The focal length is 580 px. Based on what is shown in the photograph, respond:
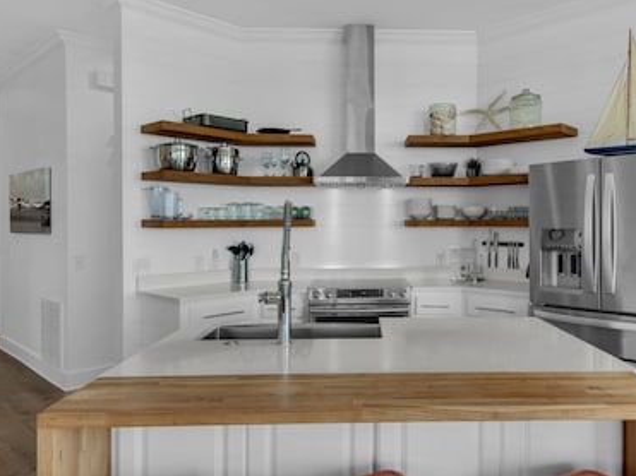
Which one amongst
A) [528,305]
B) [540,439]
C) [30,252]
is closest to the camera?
[540,439]

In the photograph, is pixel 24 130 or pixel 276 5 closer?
pixel 276 5

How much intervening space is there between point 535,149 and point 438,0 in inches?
53.0

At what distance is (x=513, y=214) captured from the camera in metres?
4.41

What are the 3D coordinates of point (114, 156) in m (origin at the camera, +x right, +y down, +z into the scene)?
(-1.56, -0.62, 4.68)

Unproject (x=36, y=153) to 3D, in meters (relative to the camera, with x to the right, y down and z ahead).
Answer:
(-2.57, -0.77, 5.69)

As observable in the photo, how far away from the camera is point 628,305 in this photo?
3.08 metres

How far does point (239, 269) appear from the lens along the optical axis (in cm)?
472

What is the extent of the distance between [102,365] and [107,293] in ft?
2.04

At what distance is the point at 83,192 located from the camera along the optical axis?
513cm

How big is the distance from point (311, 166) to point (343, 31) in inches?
44.8

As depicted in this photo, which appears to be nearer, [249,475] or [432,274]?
[249,475]

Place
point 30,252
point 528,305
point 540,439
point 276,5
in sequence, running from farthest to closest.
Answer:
point 30,252 → point 276,5 → point 528,305 → point 540,439

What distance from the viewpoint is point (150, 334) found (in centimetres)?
424

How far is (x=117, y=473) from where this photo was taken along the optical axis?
1.70 m

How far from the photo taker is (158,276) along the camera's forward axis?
4456 millimetres

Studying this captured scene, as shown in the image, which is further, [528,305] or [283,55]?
[283,55]

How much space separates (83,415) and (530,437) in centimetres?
125

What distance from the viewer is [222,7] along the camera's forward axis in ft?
14.7

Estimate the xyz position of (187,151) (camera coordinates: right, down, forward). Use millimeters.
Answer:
(-924, -618, 4315)

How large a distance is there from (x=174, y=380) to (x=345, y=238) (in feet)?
11.0

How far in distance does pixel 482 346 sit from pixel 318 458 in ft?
2.47

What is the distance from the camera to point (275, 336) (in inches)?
97.9
